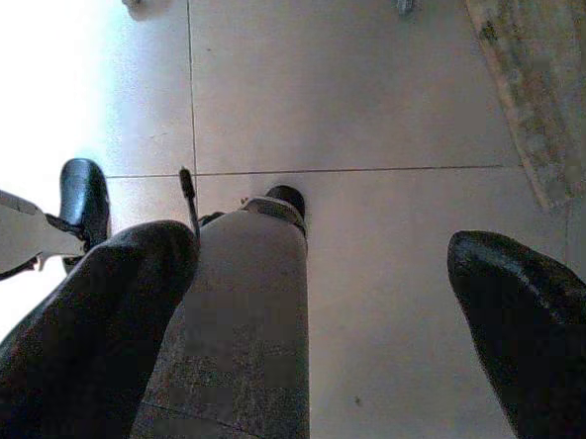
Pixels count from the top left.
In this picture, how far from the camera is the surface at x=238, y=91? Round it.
Roughly 57 cm.
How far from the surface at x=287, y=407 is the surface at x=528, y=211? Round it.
Roughly 60 cm.
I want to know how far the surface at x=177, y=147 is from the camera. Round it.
Roughly 59 cm.
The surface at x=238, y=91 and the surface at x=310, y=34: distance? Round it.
Roughly 13 cm.
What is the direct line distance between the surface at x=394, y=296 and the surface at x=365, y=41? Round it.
Roughly 37 cm.
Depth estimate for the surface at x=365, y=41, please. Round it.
Roughly 56 cm.
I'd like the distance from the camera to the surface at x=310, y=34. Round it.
Roughly 56 cm.
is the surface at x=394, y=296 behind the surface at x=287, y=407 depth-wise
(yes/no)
Yes.
